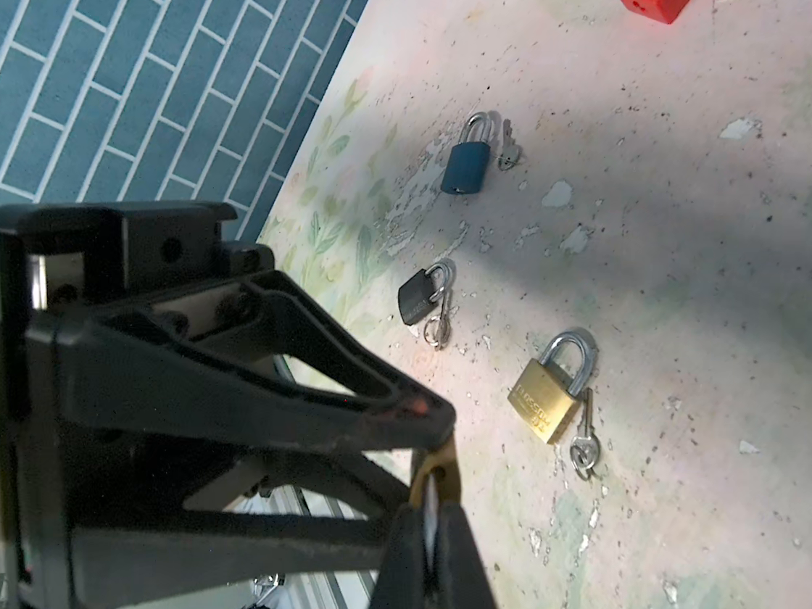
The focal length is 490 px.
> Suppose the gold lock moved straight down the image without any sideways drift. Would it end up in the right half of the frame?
yes
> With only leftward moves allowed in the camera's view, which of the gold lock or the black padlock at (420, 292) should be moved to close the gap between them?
the gold lock
